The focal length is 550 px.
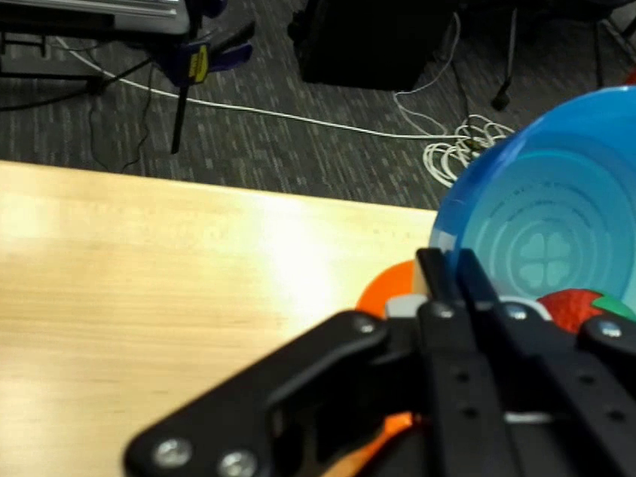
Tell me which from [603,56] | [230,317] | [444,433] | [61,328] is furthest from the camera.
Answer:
[603,56]

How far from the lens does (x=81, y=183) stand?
0.33m

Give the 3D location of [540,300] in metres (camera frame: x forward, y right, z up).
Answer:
(0.200, 0.082, -0.023)

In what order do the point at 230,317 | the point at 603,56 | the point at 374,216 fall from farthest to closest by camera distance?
the point at 603,56, the point at 374,216, the point at 230,317

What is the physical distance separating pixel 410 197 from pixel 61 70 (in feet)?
3.58

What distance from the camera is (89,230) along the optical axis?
1.024 ft

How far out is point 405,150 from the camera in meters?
1.95

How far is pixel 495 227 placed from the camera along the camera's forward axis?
0.642ft

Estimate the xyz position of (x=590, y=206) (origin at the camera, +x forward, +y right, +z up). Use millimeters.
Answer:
(197, 100, 12)

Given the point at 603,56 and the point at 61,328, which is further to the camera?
the point at 603,56

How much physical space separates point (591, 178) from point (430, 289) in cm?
9.3

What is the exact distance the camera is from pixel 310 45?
1.95m

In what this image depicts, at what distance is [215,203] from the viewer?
351 millimetres

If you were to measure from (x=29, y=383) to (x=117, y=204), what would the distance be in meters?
0.11

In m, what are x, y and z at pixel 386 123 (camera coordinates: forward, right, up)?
(1.998, 0.253, 0.422)

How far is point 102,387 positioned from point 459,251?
190 millimetres

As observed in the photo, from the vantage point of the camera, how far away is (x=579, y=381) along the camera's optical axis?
0.305ft

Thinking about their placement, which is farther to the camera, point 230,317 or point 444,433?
point 230,317

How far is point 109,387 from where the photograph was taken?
0.27m

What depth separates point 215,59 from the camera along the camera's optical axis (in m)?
0.70

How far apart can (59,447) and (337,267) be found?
0.567 ft

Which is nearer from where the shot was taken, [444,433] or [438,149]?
[444,433]

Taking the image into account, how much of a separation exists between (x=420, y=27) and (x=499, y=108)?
0.56 meters
